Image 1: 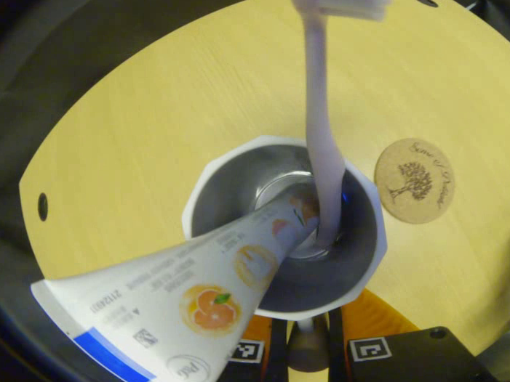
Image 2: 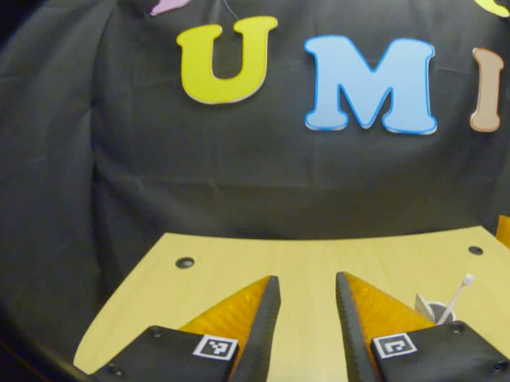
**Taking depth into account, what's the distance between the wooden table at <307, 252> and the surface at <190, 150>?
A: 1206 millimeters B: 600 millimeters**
B

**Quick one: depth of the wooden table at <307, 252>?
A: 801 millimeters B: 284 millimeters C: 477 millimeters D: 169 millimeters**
A

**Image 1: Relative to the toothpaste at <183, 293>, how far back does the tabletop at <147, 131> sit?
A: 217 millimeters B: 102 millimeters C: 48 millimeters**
A

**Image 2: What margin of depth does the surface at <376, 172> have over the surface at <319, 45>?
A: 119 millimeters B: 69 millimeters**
A

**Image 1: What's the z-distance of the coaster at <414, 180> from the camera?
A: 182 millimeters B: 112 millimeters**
A

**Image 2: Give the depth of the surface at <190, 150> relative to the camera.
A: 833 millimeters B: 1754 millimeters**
A

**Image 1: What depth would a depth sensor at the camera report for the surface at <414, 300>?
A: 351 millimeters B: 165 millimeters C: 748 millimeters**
B

